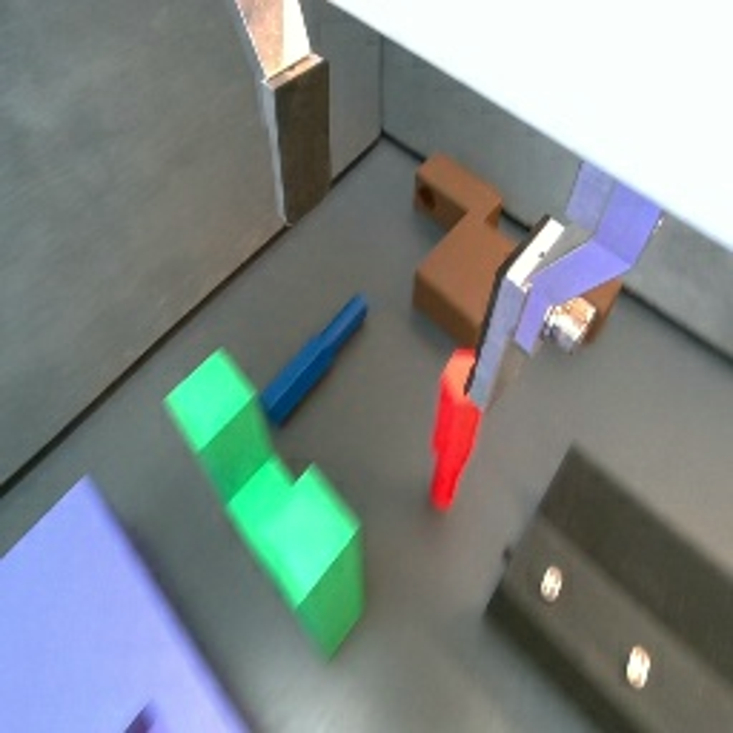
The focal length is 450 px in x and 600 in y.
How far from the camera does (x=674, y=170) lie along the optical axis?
0.06 meters

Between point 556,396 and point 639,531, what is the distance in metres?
0.09

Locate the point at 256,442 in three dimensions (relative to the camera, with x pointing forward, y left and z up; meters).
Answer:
(0.231, 0.052, -0.028)

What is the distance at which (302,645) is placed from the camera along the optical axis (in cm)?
25.5

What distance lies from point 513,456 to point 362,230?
0.661 ft

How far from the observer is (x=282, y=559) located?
17.7cm

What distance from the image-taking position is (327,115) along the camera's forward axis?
0.13 metres

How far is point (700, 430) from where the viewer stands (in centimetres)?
30.7

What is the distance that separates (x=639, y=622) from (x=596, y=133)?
255 millimetres

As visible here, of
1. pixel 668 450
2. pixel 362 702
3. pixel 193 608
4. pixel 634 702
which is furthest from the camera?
pixel 668 450

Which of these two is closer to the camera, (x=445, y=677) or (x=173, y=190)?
(x=445, y=677)

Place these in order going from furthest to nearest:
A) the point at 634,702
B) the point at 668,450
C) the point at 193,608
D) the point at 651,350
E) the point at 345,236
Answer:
the point at 345,236 > the point at 651,350 > the point at 668,450 > the point at 193,608 > the point at 634,702

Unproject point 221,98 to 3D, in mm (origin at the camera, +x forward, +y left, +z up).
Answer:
(370, 113, 169)

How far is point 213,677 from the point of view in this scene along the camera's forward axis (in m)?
0.25

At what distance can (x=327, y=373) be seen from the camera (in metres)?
0.34

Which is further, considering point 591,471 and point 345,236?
point 345,236

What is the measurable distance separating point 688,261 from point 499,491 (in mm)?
200

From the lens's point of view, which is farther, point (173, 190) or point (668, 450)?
point (173, 190)

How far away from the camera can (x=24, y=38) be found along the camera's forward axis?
297 mm

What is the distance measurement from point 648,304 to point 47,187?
451 mm

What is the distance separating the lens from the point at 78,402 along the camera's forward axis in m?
0.32

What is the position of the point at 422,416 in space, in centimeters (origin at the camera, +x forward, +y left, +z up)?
(31.9, -4.6, -2.5)

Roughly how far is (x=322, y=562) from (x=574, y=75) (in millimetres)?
149
